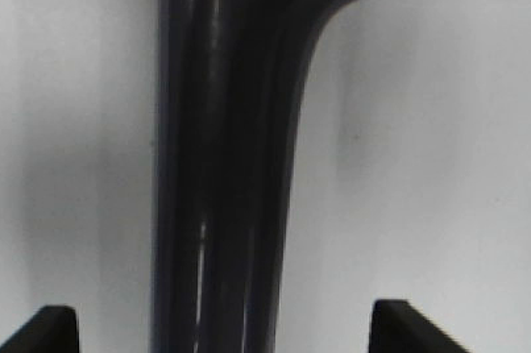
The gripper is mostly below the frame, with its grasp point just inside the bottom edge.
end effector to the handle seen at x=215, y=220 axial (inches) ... 1.9
